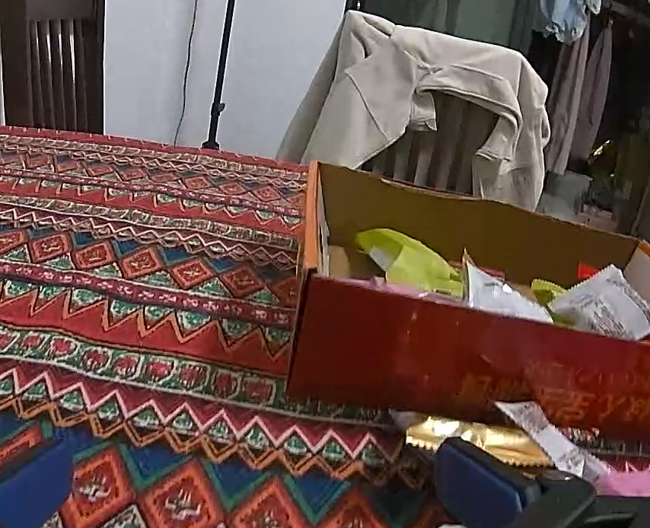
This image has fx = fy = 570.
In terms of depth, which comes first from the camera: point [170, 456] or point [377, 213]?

point [170, 456]

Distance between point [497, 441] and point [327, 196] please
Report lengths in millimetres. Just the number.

294

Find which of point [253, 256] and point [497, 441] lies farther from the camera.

point [253, 256]

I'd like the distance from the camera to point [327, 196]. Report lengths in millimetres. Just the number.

480

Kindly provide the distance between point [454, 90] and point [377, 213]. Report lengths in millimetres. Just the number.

832

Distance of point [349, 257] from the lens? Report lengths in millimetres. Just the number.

476

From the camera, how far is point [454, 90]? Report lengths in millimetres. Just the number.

1204

